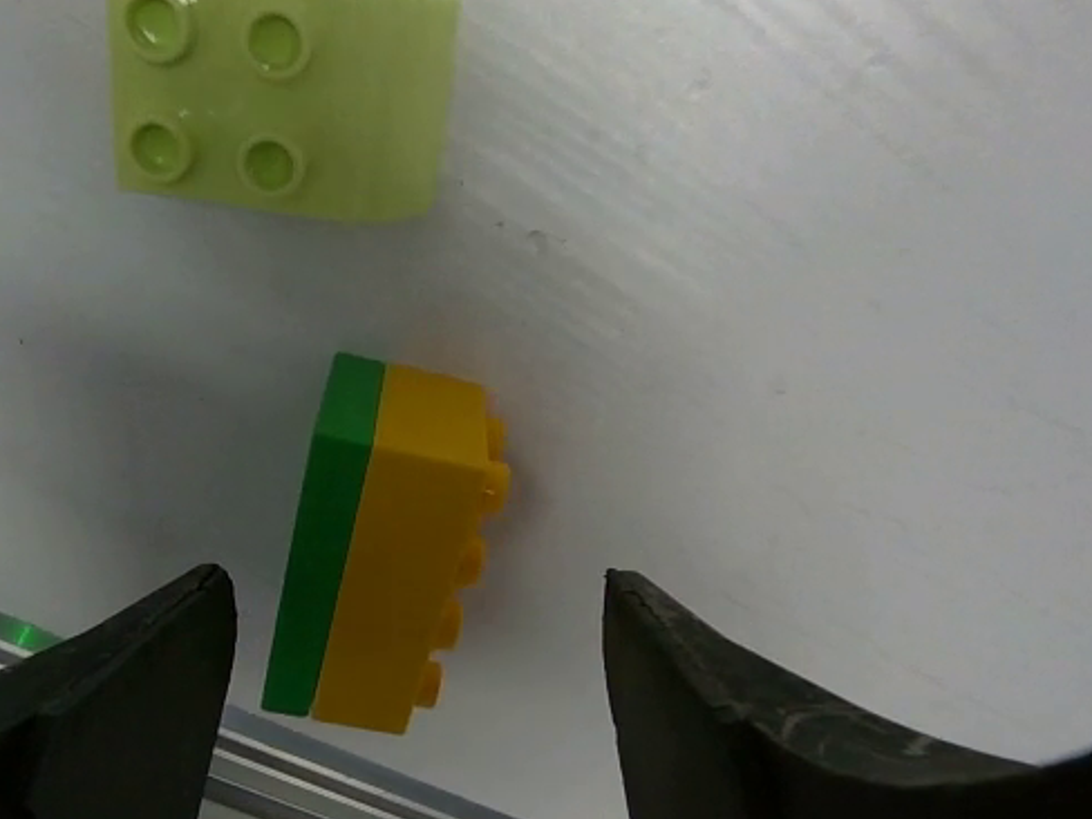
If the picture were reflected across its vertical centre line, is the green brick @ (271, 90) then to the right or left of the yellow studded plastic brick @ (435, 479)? right
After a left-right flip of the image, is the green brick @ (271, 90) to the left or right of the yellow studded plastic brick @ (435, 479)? right
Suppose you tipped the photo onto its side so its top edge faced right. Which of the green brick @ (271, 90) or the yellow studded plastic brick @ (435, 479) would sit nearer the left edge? the yellow studded plastic brick
